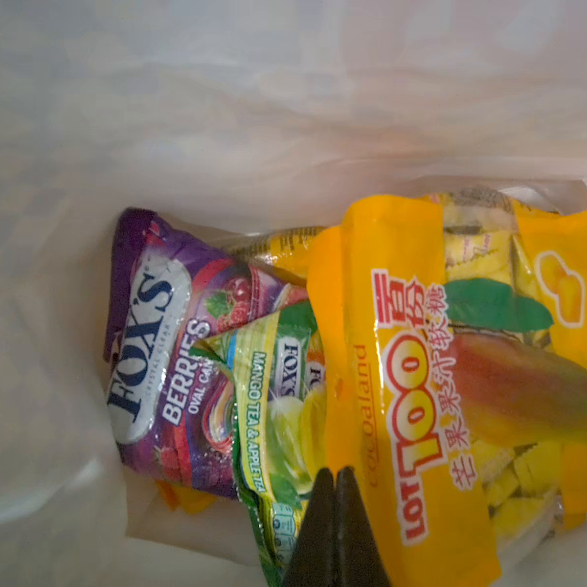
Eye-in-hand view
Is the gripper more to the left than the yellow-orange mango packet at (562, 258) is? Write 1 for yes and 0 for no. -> 1
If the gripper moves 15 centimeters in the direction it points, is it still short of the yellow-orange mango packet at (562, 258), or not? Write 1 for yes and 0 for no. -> 0
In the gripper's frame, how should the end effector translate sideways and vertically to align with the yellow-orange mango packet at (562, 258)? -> 10.6 centimeters right / 3.3 centimeters up
